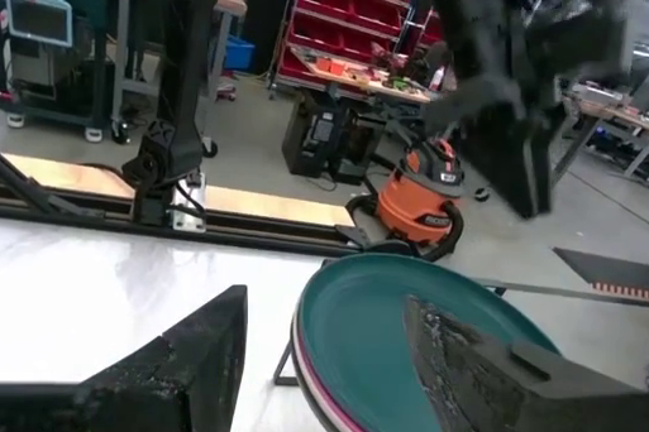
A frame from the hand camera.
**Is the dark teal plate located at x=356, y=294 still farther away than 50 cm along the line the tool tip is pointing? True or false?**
False.

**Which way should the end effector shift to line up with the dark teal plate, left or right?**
Right, judging by the image.

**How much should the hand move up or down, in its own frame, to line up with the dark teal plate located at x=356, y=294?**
Go 11.1 cm down.

